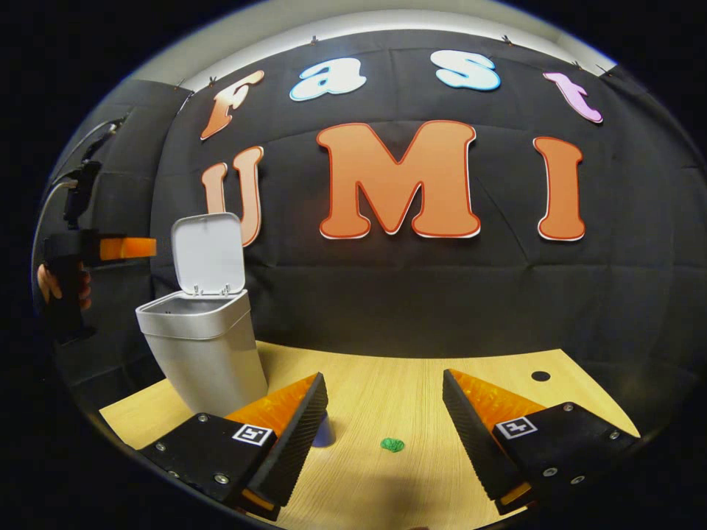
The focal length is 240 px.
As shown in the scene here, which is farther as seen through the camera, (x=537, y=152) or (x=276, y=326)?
(x=276, y=326)

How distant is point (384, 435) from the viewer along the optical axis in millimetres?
309

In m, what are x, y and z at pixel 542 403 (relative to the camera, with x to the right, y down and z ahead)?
(0.374, 0.321, 0.274)

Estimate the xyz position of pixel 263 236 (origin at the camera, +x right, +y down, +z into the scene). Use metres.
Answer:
(-0.239, -0.085, 0.583)

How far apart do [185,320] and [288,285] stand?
1.114 ft

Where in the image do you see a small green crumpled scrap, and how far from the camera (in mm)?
[390, 444], 278 mm

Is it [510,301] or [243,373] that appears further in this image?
[510,301]

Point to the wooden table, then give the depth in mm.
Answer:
[382,389], 456 mm

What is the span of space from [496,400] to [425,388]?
0.43 m

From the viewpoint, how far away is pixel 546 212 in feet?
1.25

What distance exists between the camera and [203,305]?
0.46 metres

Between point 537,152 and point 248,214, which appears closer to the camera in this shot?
point 537,152

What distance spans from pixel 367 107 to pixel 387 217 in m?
0.33

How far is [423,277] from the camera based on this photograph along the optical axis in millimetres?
498

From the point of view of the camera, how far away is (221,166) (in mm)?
579

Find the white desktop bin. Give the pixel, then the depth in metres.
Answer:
(205,353), 0.293 metres

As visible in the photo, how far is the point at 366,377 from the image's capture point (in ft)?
1.67

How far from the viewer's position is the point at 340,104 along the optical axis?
1.540 ft

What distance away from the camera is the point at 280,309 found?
2.087 ft

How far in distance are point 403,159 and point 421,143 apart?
0.195ft
